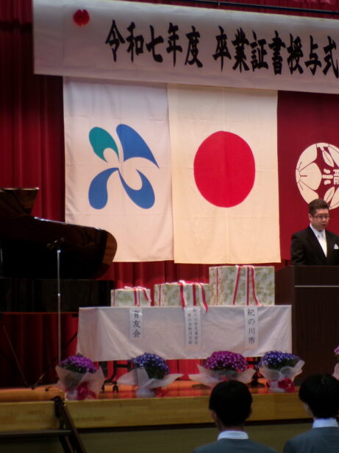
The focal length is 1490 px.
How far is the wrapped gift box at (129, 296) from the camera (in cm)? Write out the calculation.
Opposite edges: (110, 297), (151, 296)
Physical span ≈ 34.7 cm
Span in the image = √((151 − 110)² + (297 − 296)²) = 41 px
Depth = focal length × physical span / span in the image = 1490 × 34.7 / 41 = 1261.0 cm
